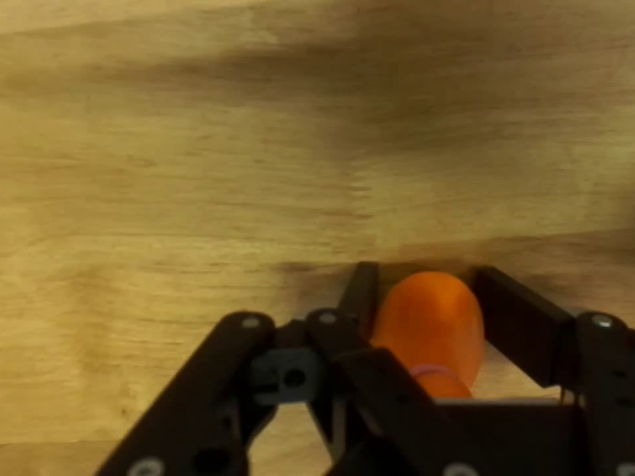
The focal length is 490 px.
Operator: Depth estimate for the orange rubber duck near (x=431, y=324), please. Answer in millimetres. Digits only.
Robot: 139
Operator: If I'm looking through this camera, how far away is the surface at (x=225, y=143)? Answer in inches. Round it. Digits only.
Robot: 6
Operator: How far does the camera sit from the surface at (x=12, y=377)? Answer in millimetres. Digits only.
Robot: 195
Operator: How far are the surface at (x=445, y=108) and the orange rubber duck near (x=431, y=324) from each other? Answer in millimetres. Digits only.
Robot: 64
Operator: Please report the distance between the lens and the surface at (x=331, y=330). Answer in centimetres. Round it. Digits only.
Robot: 12
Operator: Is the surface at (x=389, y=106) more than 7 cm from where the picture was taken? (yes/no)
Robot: yes
